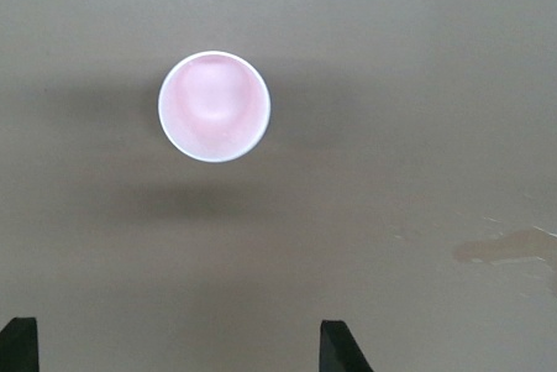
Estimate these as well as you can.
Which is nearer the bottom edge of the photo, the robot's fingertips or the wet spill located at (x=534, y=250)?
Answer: The robot's fingertips.
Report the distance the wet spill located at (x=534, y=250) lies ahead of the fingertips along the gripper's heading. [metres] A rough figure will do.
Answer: About 0.28 m.
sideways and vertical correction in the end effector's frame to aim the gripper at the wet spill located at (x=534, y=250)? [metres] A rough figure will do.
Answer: 0.32 m to the right / 0.06 m down.
